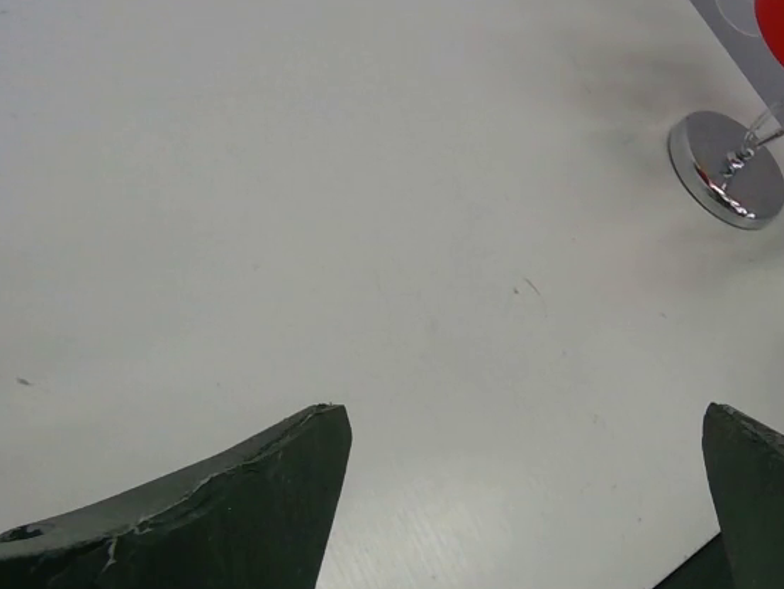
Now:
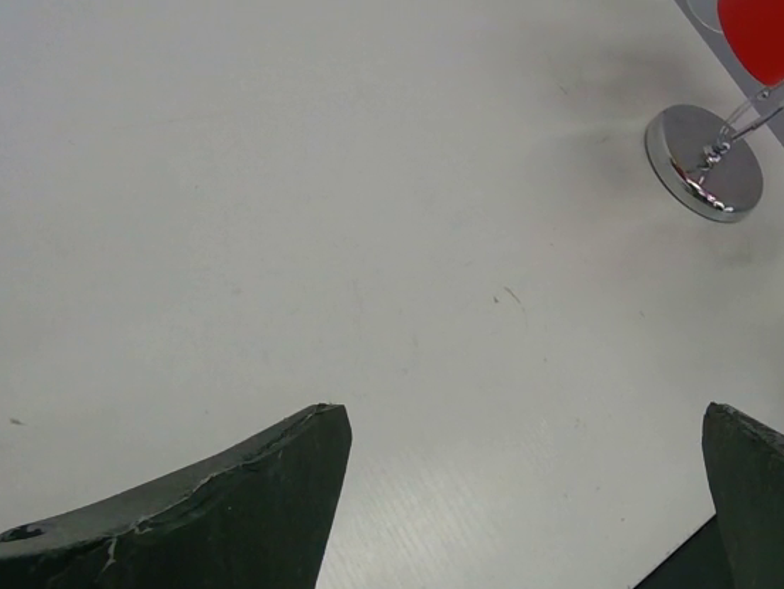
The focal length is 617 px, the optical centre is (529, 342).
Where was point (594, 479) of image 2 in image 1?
[611, 476]
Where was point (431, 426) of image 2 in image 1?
[446, 412]
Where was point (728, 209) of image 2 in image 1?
[750, 215]
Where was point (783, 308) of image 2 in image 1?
out of view
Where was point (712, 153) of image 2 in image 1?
[735, 160]
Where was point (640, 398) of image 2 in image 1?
[659, 397]
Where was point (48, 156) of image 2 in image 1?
[73, 123]
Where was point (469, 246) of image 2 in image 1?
[491, 235]
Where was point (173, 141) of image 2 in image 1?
[198, 115]
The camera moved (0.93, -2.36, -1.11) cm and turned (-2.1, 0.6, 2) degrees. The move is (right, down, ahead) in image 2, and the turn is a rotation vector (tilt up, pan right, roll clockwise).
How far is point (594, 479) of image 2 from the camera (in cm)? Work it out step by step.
Match in image 1: (611, 476)
Lens distortion: small
Without the rotation = (611, 476) rotated by (2.1, -0.6, -2) degrees = (608, 450)
Disparity in y = 450 - 479 = -29 px
Pixels from centre = 450 - 342 = 108 px
Depth = (focal length * move down - pixels from centre * move ahead) / disparity = (617 * (-2.36) - 108 * (-1.11)) / (-29) = (-1456.12 - (-119.88)) / (-29) = -1336.24 / (-29) = 46.1 cm
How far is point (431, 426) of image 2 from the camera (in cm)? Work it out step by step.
Match in image 1: (446, 412)
Lens distortion: small
Without the rotation = (446, 412) rotated by (2.1, -0.6, -2) degrees = (442, 392)
Disparity in y = 392 - 426 = -34 px
Pixels from centre = 392 - 342 = 50 px
Depth = (focal length * move down - pixels from centre * move ahead) / disparity = (617 * (-2.36) - 50 * (-1.11)) / (-34) = (-1456.12 - (-55.5)) / (-34) = -1400.62 / (-34) = 41.2 cm
